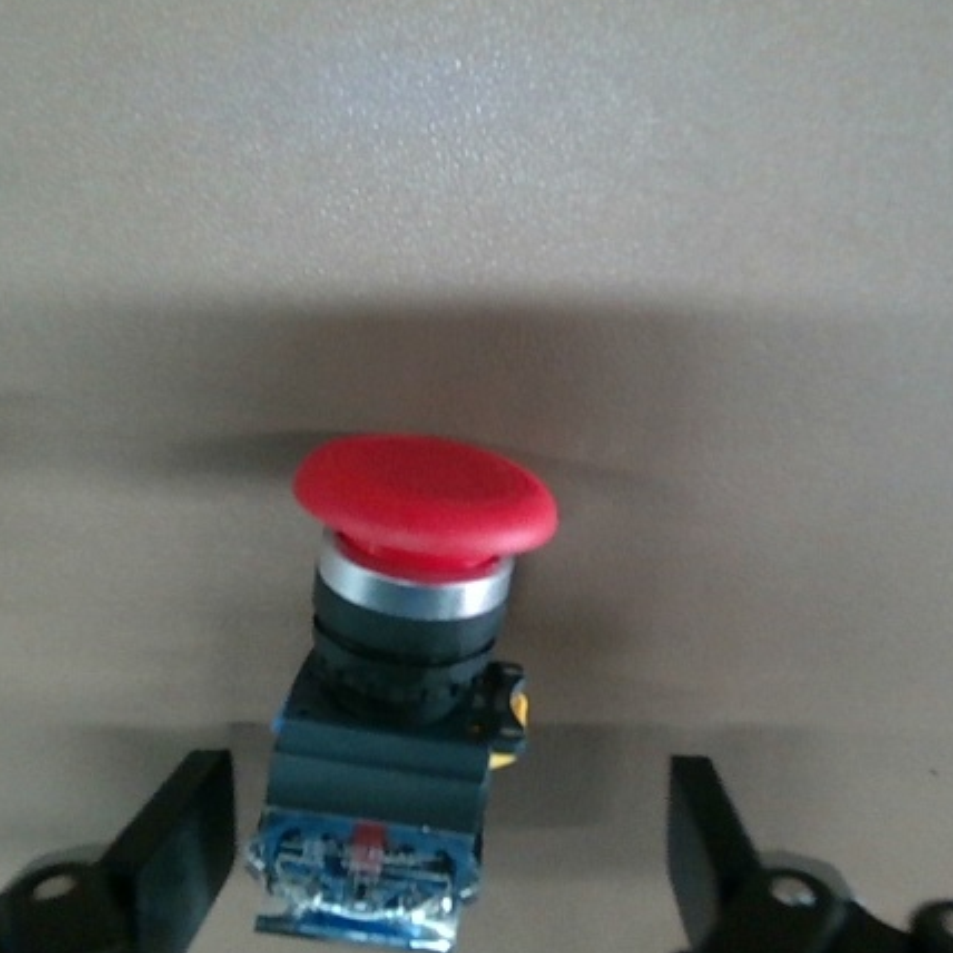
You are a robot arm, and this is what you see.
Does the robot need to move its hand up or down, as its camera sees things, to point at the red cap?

up

